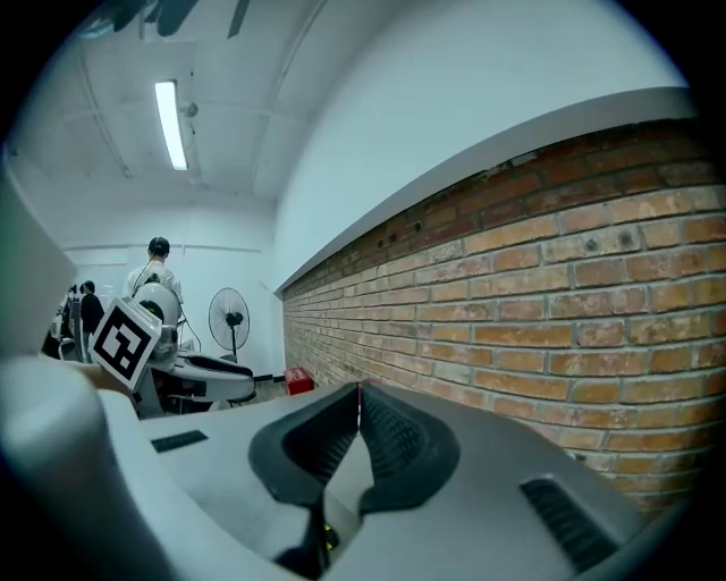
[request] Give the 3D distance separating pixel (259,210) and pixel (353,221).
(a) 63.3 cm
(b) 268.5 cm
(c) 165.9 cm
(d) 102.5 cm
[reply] (b)
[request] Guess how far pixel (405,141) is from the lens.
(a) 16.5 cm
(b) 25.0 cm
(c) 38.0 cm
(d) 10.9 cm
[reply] (c)
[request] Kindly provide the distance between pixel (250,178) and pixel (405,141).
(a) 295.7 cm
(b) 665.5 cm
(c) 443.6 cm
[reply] (a)
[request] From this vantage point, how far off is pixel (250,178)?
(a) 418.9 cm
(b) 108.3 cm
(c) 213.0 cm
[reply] (c)
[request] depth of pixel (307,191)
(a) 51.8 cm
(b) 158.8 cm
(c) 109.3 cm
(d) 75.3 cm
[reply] (c)
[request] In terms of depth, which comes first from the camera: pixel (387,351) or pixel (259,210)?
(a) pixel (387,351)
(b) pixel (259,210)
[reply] (a)
